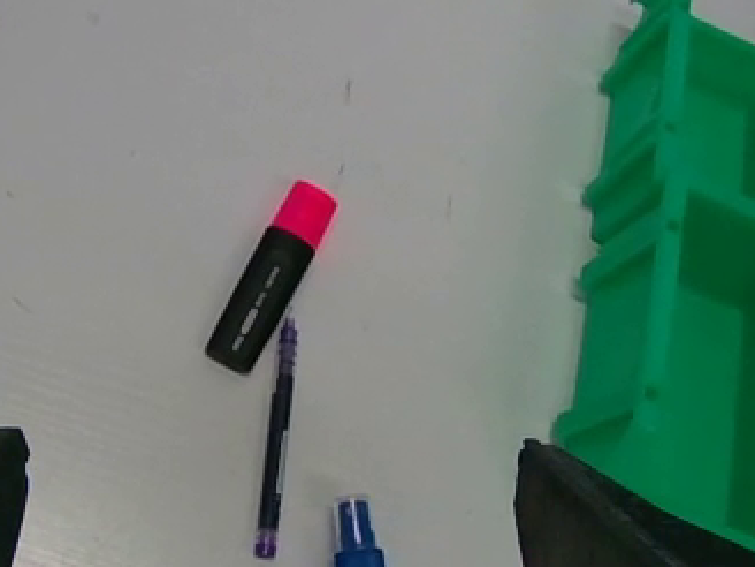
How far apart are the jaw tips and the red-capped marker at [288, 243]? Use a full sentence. The Euclidean distance from the gripper fingertips to the red-capped marker at [288, 243] is 29.9 cm.
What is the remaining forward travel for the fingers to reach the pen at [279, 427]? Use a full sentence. Along the gripper's pointing direction, the pen at [279, 427] lies ahead of the fingertips by 15.8 cm.
